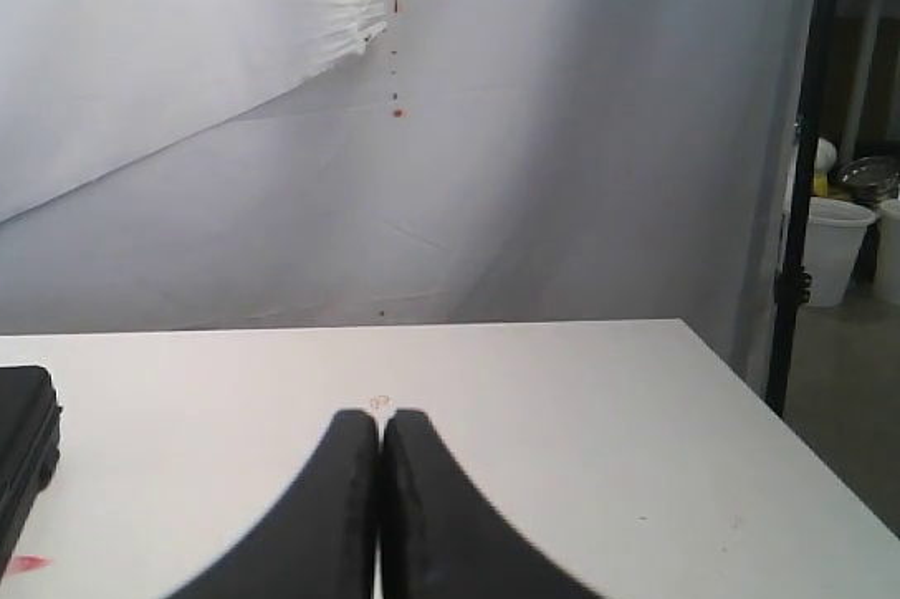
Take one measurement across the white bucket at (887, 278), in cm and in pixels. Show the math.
True size ~ 34.3 cm
Edges: (887, 201), (887, 300)
Size in pixels = 300 - 201 = 99 px
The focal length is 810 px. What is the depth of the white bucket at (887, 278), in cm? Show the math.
Distance = focal length * true size / size in pixels = 810 * 34.3 / 99 = 280.6 cm
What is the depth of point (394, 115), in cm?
99.1
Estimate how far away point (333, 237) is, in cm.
103.9
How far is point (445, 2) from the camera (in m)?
0.948
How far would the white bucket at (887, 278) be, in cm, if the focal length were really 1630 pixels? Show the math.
Distance = focal length * true size / size in pixels = 1630 * 34.3 / 99 = 564.7 cm
